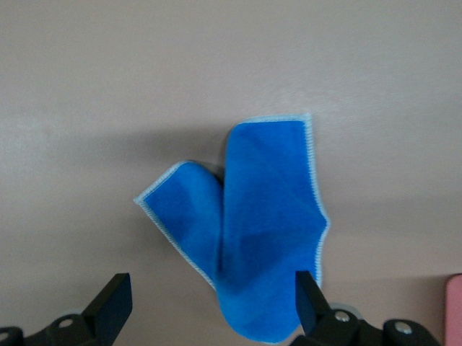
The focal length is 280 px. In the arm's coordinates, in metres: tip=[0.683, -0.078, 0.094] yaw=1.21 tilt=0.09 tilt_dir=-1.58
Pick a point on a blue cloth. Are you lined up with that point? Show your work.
Blue cloth: pixel (247, 233)
Spot straight below the gripper: (227, 227)
Gap right in the image ≈ 0.018 m
Gap up in the image ≈ -0.006 m
Image right, in the arm's axes = (cos(yaw), sin(yaw)) = (cos(1.21), sin(1.21)) = (0.353, 0.936)
Image up, in the arm's axes = (-sin(yaw), cos(yaw)) = (-0.936, 0.353)
Move = gap right × image right + gap up × image up = 0.018 × (0.353, 0.936) + (-0.006) × (-0.936, 0.353) = (0.012, 0.015) m
Target = tip + move = (0.683, -0.078) + (0.012, 0.015) = (0.695, -0.063) m
Length of the move = √(0.012² + 0.015²) = 0.019 m
Lined up (within 0.02 m)? 0.019 < 0.02, so yes
